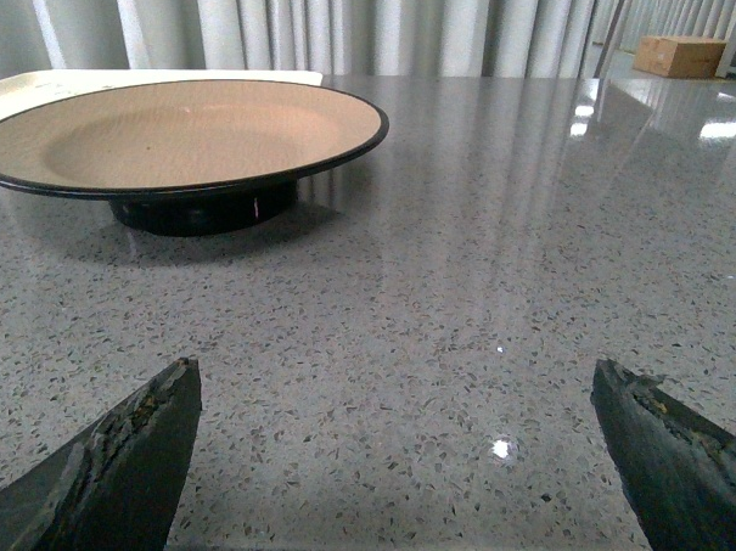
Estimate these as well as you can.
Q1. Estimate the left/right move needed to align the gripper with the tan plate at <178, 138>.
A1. Left by 12 centimeters

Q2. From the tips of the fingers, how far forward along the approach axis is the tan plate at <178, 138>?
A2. 25 centimeters

